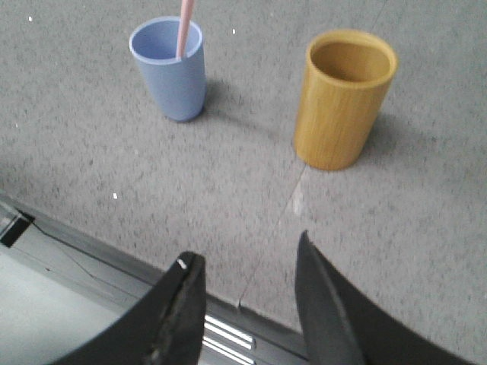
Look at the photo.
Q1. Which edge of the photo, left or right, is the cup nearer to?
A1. left

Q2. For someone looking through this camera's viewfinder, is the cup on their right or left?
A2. left

